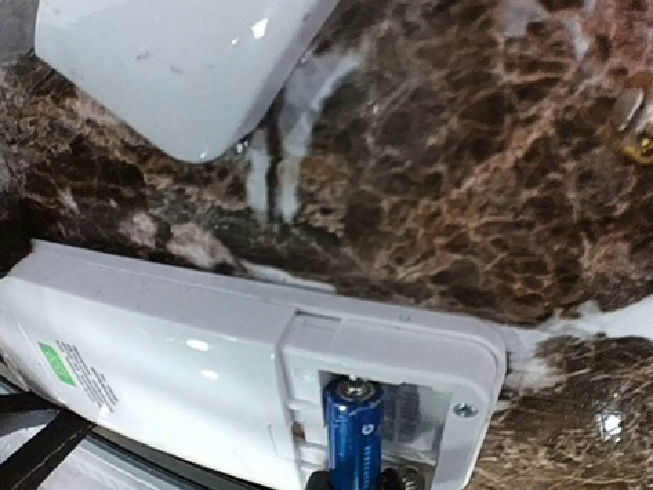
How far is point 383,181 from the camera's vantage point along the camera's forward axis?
0.216ft

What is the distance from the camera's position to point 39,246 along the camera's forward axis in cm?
9.8

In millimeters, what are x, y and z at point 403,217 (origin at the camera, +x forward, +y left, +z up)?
(68, -11, 4)

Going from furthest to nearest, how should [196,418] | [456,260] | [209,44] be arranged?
1. [196,418]
2. [456,260]
3. [209,44]

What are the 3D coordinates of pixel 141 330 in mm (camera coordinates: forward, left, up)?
(81, 34, -16)

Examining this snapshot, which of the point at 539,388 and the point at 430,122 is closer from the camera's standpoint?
the point at 430,122

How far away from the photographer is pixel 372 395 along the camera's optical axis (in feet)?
0.245

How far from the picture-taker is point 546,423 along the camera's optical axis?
0.285ft

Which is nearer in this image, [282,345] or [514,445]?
[282,345]

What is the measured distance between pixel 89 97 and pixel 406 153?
0.056m

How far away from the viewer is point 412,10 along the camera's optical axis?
5.0cm

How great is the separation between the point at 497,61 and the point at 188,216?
58 mm

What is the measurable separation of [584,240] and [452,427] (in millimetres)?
37

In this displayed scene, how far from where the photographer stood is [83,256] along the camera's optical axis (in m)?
0.094

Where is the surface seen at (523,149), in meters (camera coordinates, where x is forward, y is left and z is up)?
(0.056, -0.025, 0.012)

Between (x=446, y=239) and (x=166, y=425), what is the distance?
7.6cm

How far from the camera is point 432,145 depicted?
0.198 ft

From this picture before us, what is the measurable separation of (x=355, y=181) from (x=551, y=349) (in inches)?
1.76

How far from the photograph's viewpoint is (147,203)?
0.277ft

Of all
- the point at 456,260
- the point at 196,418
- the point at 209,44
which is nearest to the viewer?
the point at 209,44

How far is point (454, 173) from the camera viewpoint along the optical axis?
62 mm

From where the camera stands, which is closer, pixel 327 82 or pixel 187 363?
pixel 327 82

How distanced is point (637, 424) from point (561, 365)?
0.028 m
